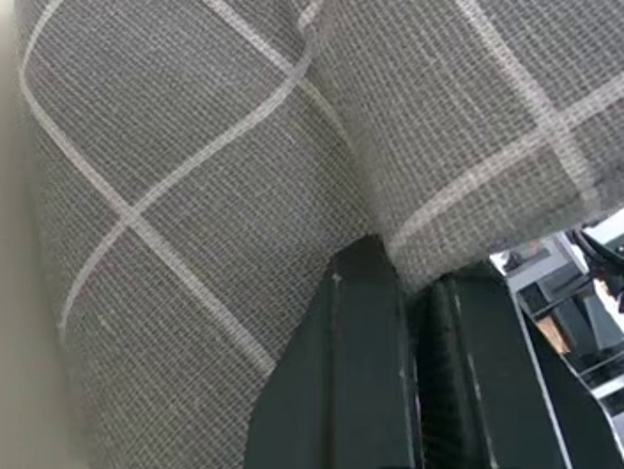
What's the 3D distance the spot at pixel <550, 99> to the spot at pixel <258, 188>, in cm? approx. 4.5cm
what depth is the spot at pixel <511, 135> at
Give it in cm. approx. 7.7cm
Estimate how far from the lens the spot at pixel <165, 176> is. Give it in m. approx. 0.112m
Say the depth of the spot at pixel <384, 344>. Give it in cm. approx. 6.7cm
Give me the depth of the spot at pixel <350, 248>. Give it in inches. approx. 3.3in
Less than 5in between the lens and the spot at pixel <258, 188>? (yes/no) yes
